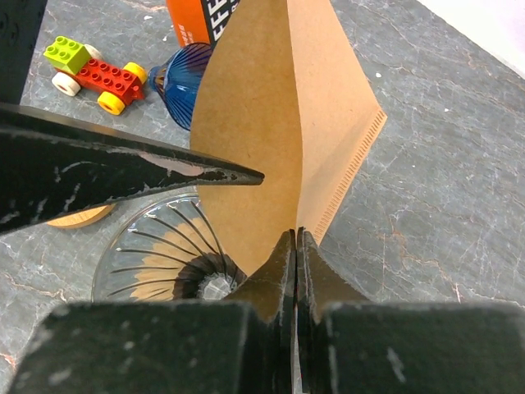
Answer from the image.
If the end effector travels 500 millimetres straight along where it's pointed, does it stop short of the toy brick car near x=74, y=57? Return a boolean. False
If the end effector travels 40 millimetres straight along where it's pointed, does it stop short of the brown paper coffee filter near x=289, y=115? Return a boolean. False
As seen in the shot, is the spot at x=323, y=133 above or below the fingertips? Above
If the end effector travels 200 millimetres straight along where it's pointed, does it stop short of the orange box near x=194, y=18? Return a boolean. True
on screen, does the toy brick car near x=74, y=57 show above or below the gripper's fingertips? Above
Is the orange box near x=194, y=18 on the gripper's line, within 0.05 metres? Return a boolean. False
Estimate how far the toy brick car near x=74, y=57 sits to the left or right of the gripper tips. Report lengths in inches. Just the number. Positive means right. -10.0
